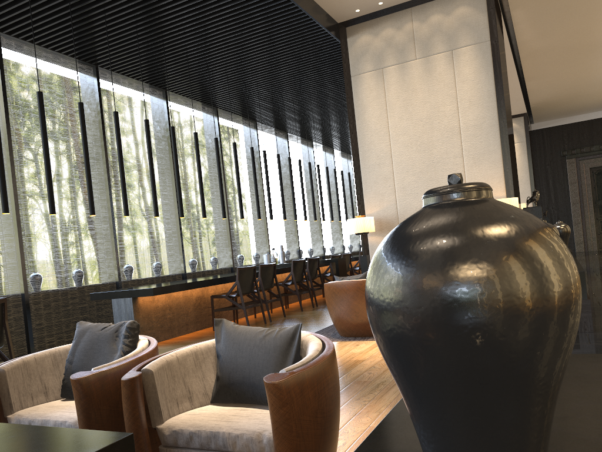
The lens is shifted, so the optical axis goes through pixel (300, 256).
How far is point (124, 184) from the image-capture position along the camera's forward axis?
624 cm

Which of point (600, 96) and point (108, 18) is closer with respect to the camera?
point (108, 18)

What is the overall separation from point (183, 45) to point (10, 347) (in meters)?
4.94

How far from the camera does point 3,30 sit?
625cm

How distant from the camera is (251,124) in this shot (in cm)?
1155

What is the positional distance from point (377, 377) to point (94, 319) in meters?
4.93

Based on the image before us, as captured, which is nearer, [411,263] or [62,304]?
[411,263]

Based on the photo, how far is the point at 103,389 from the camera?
200 centimetres

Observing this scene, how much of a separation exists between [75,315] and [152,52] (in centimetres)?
379

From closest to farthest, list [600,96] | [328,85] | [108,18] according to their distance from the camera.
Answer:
[108,18], [328,85], [600,96]

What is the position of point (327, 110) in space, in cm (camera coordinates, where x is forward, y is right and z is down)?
(1131, 58, -317)

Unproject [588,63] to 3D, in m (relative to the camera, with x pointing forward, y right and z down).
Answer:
(11.43, 6.31, -4.24)

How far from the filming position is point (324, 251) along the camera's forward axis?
47.6ft

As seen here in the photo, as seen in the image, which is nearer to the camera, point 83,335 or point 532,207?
point 83,335

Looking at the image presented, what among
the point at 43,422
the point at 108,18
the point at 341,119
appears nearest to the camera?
the point at 43,422

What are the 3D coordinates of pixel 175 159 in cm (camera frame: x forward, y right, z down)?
(716, -173, -134)

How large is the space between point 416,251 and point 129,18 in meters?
6.69

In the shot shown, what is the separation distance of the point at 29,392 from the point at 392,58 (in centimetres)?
644

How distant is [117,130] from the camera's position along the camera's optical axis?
20.4 ft

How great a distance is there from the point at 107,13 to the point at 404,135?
13.3 feet

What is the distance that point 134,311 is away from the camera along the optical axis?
618 centimetres

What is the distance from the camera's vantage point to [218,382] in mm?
2085

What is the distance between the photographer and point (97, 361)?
241cm
